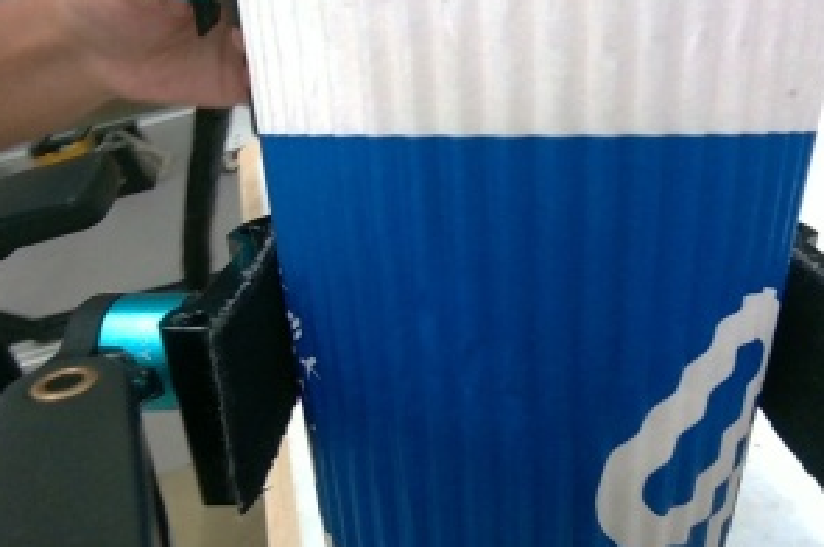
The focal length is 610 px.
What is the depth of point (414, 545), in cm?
7.8
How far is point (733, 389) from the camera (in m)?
0.075
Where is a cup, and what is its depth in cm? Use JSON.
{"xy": [532, 227], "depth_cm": 6.0}
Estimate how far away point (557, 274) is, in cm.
6.2
